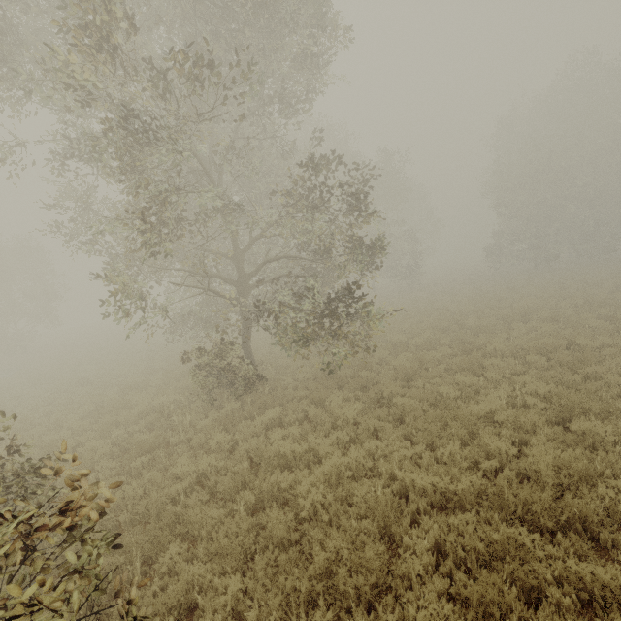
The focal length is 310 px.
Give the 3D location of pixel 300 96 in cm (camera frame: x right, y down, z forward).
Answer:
(-42, -872, 1266)

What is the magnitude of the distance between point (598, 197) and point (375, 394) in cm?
2969

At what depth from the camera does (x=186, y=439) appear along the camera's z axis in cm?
919

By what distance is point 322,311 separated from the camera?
1044cm

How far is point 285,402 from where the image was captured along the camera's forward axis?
1059 centimetres

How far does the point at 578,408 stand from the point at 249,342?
11150mm

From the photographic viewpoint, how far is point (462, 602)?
4.06m

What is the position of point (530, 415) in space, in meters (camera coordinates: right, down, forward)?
(4.81, 2.31, 6.80)

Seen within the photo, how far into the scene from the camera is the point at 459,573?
4.19 meters

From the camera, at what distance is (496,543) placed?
15.1 feet

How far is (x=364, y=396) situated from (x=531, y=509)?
5.20 metres

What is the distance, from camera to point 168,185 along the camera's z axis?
25.4ft

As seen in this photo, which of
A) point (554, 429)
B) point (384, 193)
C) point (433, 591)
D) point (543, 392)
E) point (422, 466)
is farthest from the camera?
point (384, 193)

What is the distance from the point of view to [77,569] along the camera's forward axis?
3.17 m

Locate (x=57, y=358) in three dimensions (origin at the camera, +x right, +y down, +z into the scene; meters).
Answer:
(-21.27, 4.04, 26.12)

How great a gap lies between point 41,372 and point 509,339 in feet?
92.3

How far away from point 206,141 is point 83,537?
15377 millimetres

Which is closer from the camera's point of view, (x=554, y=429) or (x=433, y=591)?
(x=433, y=591)

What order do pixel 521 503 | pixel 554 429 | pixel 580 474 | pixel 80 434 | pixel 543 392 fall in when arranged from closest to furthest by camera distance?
pixel 521 503, pixel 580 474, pixel 554 429, pixel 543 392, pixel 80 434

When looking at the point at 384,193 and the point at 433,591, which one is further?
the point at 384,193

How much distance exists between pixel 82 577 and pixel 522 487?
611 cm

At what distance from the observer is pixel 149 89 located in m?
6.80

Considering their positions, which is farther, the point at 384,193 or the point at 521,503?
the point at 384,193
